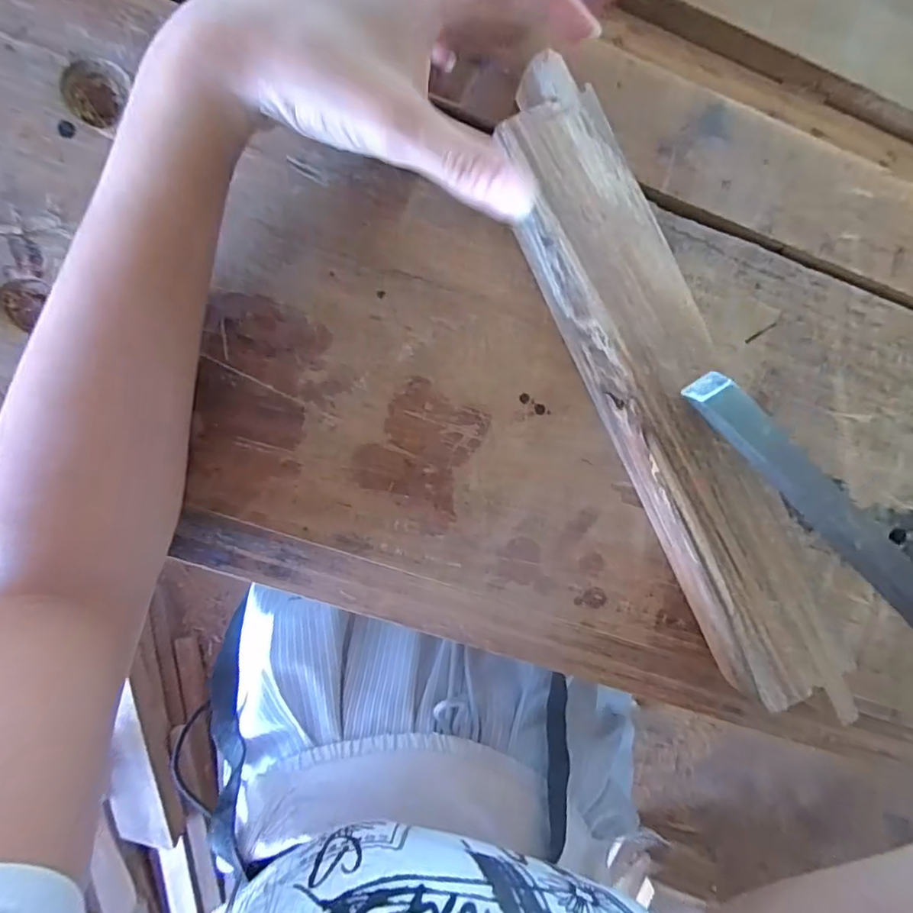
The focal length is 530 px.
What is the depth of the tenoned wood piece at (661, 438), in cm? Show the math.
Endpoints: (534, 59), (842, 722)
Physical size ~ 33.0 cm
Size in the image = sqrt((842 - 534)**2 + (722 - 59)**2) = 731 px
Distance from the camera = focal length * physical size / size in the image = 530 * 33.0 / 731 = 23.9 cm
